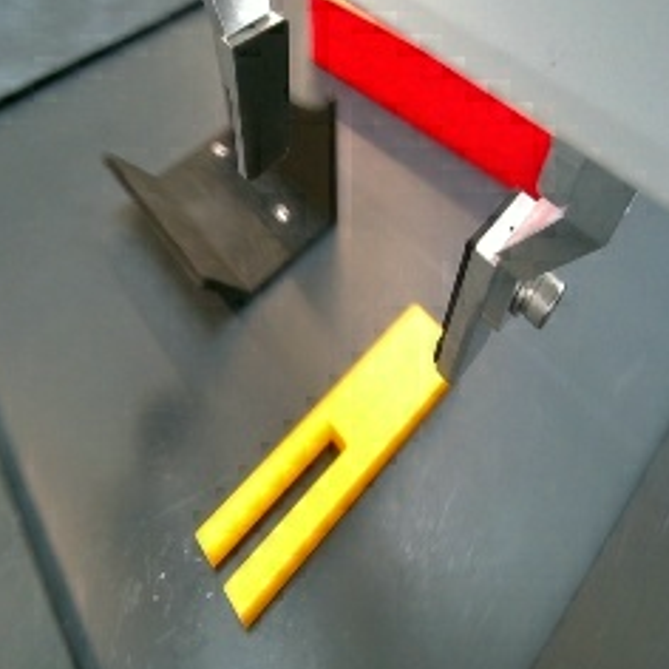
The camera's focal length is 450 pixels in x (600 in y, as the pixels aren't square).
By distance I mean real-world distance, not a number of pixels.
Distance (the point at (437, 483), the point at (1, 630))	19.7 centimetres
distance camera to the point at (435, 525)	21.6 centimetres
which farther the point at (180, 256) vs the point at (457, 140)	The point at (457, 140)
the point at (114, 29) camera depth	42.3 centimetres
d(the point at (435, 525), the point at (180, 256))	17.5 centimetres
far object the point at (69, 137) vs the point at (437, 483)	The point at (69, 137)
